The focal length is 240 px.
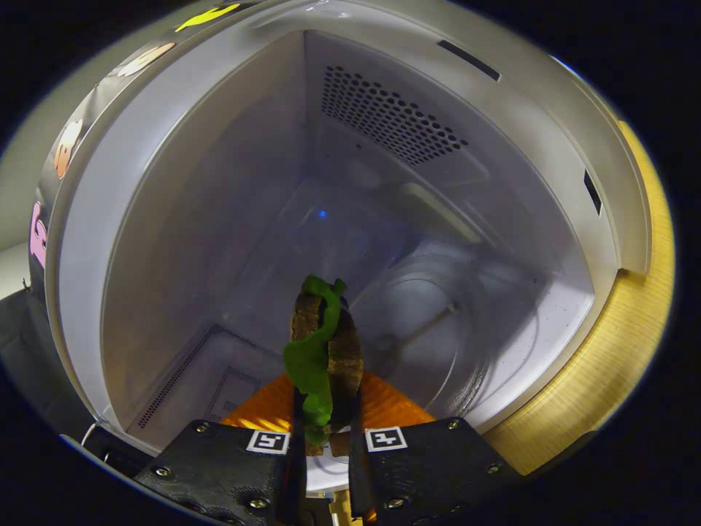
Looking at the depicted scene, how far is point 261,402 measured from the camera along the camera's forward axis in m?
0.09

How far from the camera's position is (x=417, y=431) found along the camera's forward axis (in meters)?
0.06

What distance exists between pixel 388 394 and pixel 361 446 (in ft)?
0.14

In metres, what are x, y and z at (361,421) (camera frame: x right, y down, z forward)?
(0.007, 0.075, 0.078)

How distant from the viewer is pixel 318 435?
0.08 m

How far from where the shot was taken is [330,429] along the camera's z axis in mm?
86

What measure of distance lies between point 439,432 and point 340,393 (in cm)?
5.1

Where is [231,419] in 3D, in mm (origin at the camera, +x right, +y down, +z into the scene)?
(-48, 75, 70)

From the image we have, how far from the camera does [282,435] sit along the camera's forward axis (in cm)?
6.0

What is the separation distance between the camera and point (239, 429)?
5.9 centimetres

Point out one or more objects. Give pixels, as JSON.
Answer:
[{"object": "perforated vent", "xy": [389, 117]}, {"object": "sandwich", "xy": [324, 343]}, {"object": "open microwave", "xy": [203, 219]}, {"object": "glass turntable", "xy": [437, 322]}, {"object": "wooden tabletop", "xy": [613, 350]}]

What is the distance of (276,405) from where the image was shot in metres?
0.09

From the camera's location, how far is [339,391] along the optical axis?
0.10 meters
